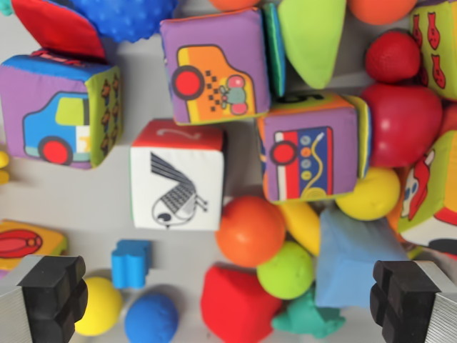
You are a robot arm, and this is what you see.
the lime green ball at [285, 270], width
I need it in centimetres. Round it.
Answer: approximately 6 cm
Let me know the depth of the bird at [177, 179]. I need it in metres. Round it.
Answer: approximately 0.31 m
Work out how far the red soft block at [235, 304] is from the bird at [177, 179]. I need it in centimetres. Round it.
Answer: approximately 17 cm
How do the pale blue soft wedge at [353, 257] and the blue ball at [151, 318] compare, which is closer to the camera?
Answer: the pale blue soft wedge
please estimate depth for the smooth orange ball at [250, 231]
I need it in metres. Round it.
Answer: approximately 0.34 m
